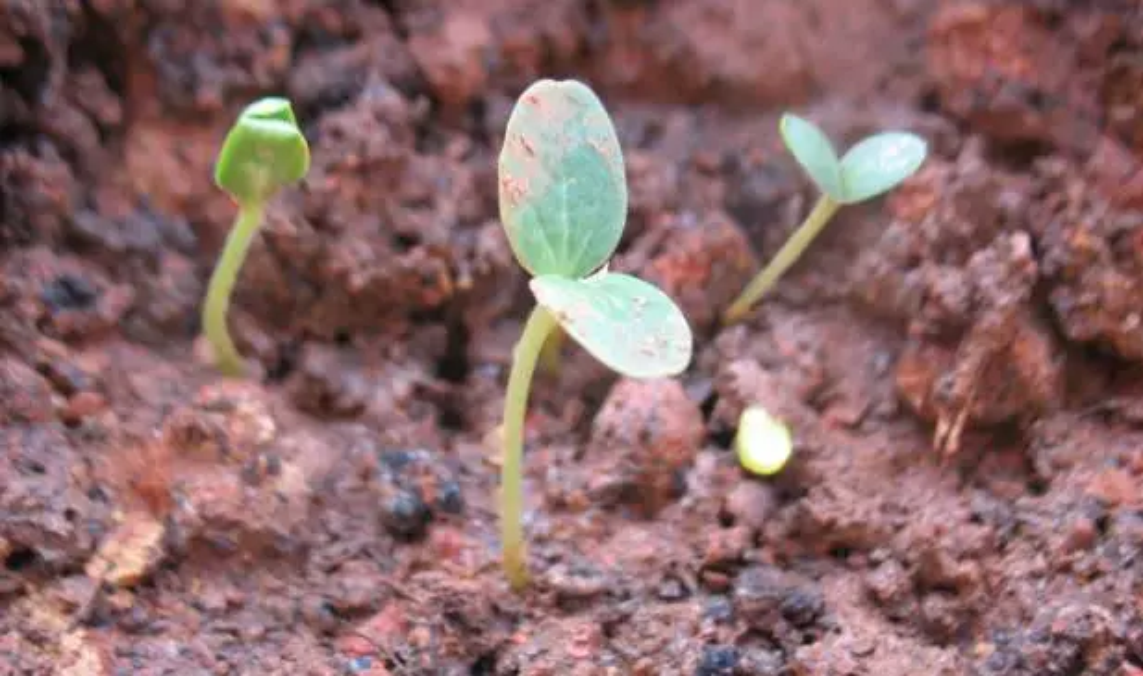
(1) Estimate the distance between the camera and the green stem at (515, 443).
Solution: Approximately 249 millimetres.
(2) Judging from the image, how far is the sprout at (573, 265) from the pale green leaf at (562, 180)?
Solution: Approximately 10 millimetres.
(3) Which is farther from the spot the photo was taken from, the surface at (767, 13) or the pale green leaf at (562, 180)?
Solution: The surface at (767, 13).
